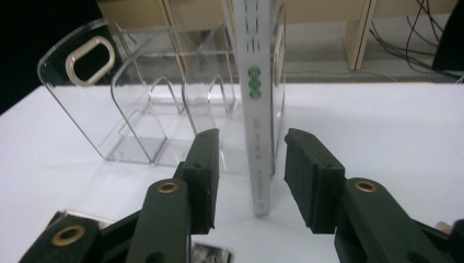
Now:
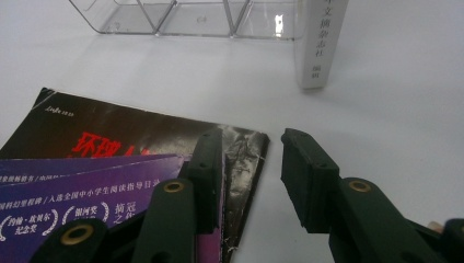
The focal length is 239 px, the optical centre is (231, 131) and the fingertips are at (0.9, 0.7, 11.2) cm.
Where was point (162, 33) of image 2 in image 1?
[156, 163]
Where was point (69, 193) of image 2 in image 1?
out of view
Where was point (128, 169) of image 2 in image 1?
out of view
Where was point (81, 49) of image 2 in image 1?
[90, 173]
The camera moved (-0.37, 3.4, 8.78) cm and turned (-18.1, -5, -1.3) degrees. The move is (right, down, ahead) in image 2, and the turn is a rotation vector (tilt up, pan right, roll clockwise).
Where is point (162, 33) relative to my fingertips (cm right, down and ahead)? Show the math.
Match in image 1: (156, 163)
Lens distortion: small
Without the rotation = (156, 163) rotated by (18.1, 5, 1.3) degrees = (178, 85)
Shift in y = 85 - 33 = 52 px
Pixels from centre = 85 - 131 = -46 px
Depth = (focal length * move down - pixels from centre * move ahead) / shift = (239 * 3.4 - (-46) * 8.78) / 52 = (812.6 - (-403.88)) / 52 = 1216.48 / 52 = 23.4 cm
Right of the camera ≈ -6.9 cm
Down from the camera ≈ -9.8 cm
Offset = (right, down, depth) - fingertips = (-6.9, -9.8, 23.4) - (0.9, 0.7, 11.2) = (-7.8, -10.5, 12.2) cm
Between the fingers? no
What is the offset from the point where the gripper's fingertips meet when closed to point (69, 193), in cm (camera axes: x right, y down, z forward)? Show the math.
Match in image 1: out of view, so can't triangulate
Depth ≈ 13.9 cm
Right of the camera ≈ -9.6 cm
Down from the camera ≈ 3.6 cm
Offset = (right, down, depth) - fingertips = (-9.6, 3.6, 13.9) - (0.9, 0.7, 11.2) = (-10.5, 2.9, 2.7) cm
Between the fingers? no
